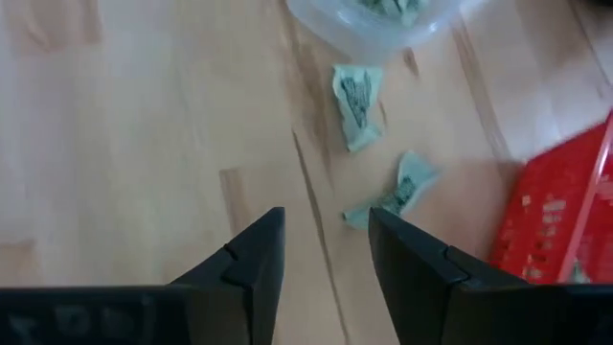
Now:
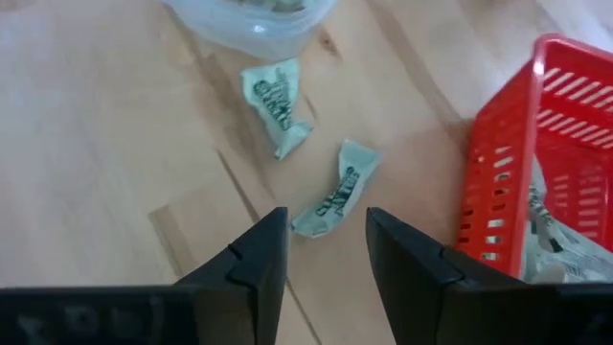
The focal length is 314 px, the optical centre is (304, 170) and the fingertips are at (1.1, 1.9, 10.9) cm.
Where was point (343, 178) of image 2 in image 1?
[400, 186]
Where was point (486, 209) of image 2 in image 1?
[523, 248]
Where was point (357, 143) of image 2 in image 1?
[418, 158]
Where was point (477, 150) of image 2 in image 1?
[522, 192]
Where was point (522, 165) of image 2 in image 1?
[574, 219]
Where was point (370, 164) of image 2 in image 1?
[426, 179]
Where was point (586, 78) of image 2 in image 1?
out of view
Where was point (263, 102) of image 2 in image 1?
[347, 97]
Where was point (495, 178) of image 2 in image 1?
[538, 220]
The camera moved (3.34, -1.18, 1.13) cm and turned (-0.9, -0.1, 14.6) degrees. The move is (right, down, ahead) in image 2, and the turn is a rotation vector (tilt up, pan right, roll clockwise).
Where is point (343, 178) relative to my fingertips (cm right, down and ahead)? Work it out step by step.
In image 1: (400, 186)
Lens distortion: small
Without the rotation = (400, 186) rotated by (0.9, 0.1, -14.6) degrees = (401, 156)
Parallax in x = 401 − 343 = 58 px
Pixels from centre = 401 − 304 = 97 px
Depth = (focal length × move right − pixels from centre × move ahead) / parallax = (314 × 3.34 − 97 × 1.13) / 58 = (1048.76 − 109.61) / 58 = 939.15 / 58 = 16.2 cm
Right of the camera = (x − centre x) × depth / focal length = (343 − 304) × 16.2 / 314 = 2.0 cm
Down from the camera = (y − centre y) × depth / focal length = (178 − 170) × 16.2 / 314 = 0.4 cm
Offset = (right, down, depth) − fingertips = (2.0, 0.4, 16.2) − (1.1, 1.9, 10.9) = (0.9, -1.5, 5.3) cm
Would closing now pinch that exact spot? no
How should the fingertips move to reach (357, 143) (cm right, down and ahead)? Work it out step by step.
In image 1: (418, 158)
Lens distortion: small
Without the rotation = (418, 158) rotated by (0.9, 0.1, -14.6) degrees = (411, 125)
Parallax in x = 411 − 357 = 54 px
Pixels from centre = 411 − 304 = 107 px
Depth = (focal length × move right − pixels from centre × move ahead) / parallax = (314 × 3.34 − 107 × 1.13) / 54 = (1048.76 − 120.91) / 54 = 927.85 / 54 = 17.2 cm
Right of the camera = (x − centre x) × depth / focal length = (357 − 304) × 17.2 / 314 = 2.9 cm
Down from the camera = (y − centre y) × depth / focal length = (143 − 170) × 17.2 / 314 = -1.5 cm
Offset = (right, down, depth) − fingertips = (2.9, -1.5, 17.2) − (1.1, 1.9, 10.9) = (1.8, -3.4, 6.3) cm
Would closing now pinch that exact spot? no
